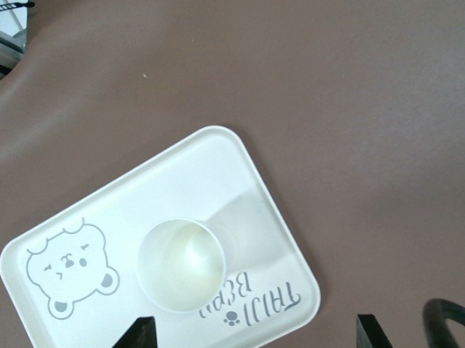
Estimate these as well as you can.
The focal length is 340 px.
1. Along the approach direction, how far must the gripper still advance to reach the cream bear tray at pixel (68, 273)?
Approx. 8.2 inches
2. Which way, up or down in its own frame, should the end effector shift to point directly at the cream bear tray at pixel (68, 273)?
Down
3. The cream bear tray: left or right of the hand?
Left
